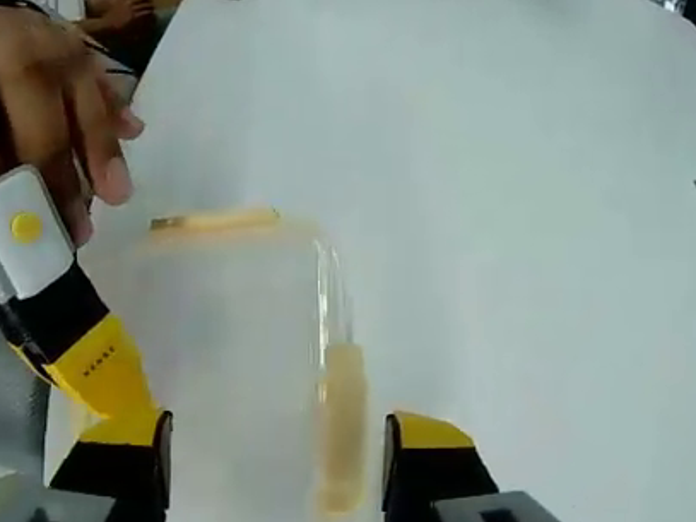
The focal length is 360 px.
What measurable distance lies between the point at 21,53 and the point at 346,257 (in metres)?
0.194

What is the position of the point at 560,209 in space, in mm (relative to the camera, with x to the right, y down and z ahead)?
(154, -33, 224)

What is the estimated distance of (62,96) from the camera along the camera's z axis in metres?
0.076

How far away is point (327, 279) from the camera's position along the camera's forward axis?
0.215 metres

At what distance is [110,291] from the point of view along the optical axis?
0.718ft

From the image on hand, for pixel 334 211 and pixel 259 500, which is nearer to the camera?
pixel 259 500

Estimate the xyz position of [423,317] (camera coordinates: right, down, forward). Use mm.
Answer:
(44, 32, 202)

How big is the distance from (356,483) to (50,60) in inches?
8.90

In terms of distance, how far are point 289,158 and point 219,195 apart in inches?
2.31

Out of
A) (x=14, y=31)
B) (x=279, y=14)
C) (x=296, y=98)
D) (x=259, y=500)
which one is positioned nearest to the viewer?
(x=14, y=31)

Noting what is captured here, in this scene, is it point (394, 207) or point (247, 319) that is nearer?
point (247, 319)

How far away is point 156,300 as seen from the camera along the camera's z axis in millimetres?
215

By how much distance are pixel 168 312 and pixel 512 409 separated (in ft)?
0.715

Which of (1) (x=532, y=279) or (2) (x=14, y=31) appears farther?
(1) (x=532, y=279)

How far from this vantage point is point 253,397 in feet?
0.616

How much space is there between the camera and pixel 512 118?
0.854 feet

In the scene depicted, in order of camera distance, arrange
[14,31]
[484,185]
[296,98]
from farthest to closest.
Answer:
[296,98]
[484,185]
[14,31]

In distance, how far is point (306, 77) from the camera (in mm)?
294

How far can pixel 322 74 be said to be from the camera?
294 mm

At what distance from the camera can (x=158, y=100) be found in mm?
305

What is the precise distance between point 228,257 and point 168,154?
0.122m

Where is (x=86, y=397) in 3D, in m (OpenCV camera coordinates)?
(-0.078, 0.045, 0.084)

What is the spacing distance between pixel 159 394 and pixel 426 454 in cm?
17.4
